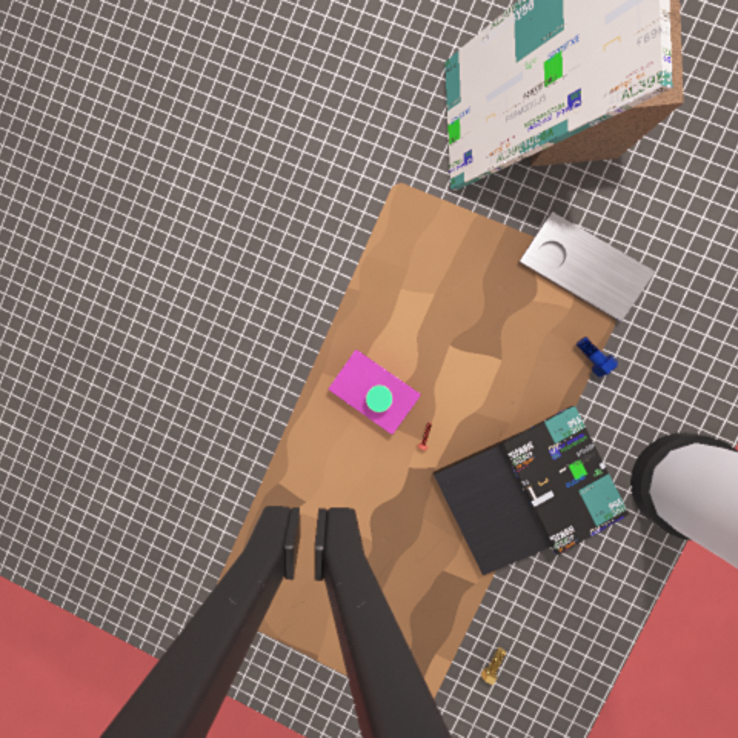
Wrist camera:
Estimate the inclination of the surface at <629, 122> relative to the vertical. 0 degrees
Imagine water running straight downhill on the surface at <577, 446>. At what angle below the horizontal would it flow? 14 degrees
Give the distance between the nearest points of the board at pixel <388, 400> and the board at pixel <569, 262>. 14.6 centimeters
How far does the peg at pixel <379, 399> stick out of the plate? 1.7 centimeters
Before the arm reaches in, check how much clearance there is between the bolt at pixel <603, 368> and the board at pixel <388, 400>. 14.1 centimeters
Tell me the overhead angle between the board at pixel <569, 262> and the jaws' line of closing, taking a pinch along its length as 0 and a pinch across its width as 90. 32 degrees
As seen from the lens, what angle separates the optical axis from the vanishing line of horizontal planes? 88 degrees
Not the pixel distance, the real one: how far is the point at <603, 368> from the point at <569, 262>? 9.6 centimeters
